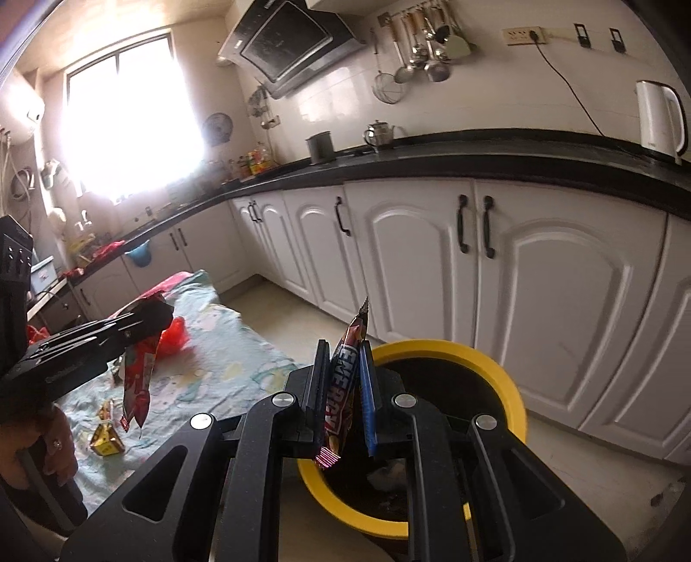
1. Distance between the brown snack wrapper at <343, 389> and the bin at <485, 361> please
27.9 centimetres
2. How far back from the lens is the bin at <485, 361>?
30.2 centimetres
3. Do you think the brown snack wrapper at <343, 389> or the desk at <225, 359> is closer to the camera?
the brown snack wrapper
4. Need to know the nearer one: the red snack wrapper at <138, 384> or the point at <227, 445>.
the point at <227, 445>
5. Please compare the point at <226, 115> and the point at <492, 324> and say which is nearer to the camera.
the point at <492, 324>
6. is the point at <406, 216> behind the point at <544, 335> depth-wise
yes
